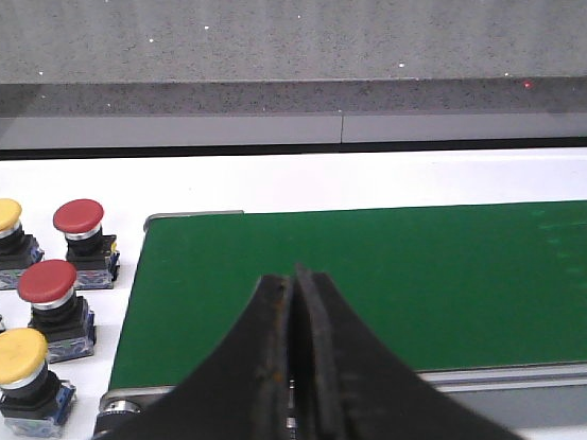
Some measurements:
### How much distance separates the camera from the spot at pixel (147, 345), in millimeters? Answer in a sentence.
The spot at pixel (147, 345) appears at a camera distance of 329 mm.

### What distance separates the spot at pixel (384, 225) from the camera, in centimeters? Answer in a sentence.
Looking through the camera, the spot at pixel (384, 225) is about 41.1 cm away.

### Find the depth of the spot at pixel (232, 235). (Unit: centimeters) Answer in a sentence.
The spot at pixel (232, 235) is at a depth of 40.3 cm.

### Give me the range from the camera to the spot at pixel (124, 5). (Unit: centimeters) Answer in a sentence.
The distance between the lens and the spot at pixel (124, 5) is 71.7 cm.

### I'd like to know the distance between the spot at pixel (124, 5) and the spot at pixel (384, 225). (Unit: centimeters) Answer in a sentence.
The estimated distance from the spot at pixel (384, 225) to the spot at pixel (124, 5) is 53.0 cm.

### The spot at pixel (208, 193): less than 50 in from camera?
yes

